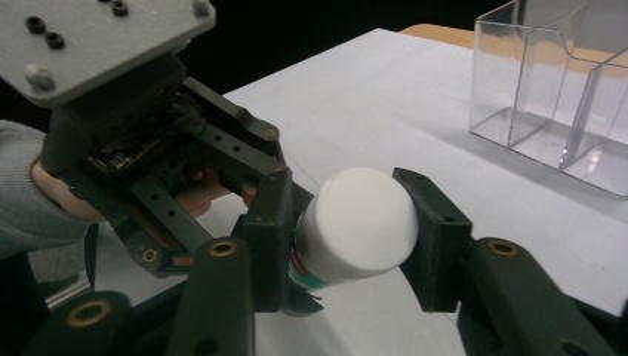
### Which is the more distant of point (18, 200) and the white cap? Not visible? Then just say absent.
point (18, 200)

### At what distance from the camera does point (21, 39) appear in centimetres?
9.3

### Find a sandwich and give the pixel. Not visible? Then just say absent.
absent

